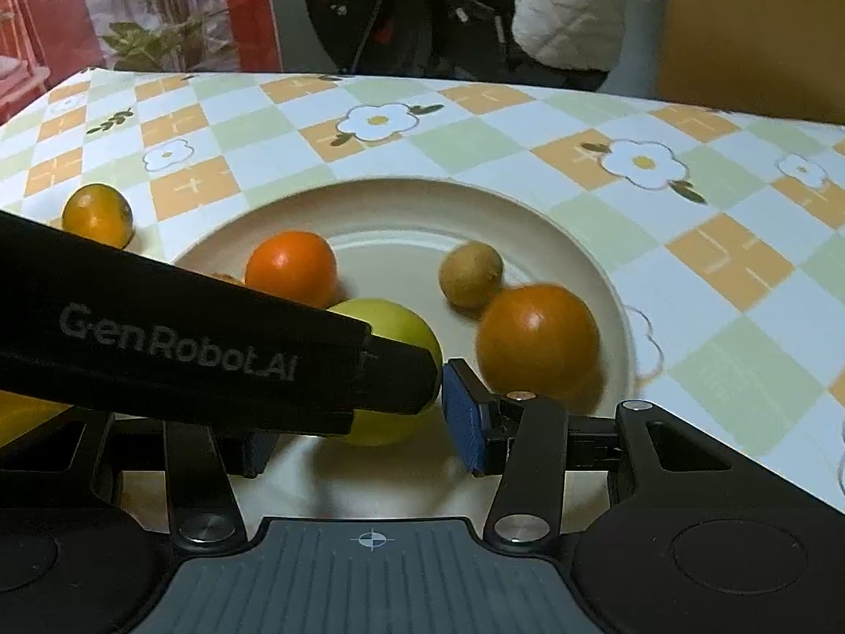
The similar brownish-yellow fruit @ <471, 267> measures 2.6 centimetres across.
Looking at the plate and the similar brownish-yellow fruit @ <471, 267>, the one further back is the plate.
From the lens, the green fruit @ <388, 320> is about 14.5 centimetres away.
